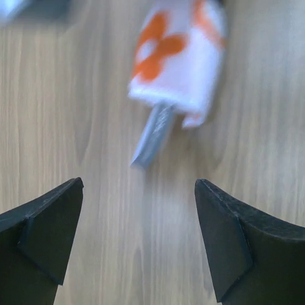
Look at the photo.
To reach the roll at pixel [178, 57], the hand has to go right.
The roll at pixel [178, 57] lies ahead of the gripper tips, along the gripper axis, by 3 in.
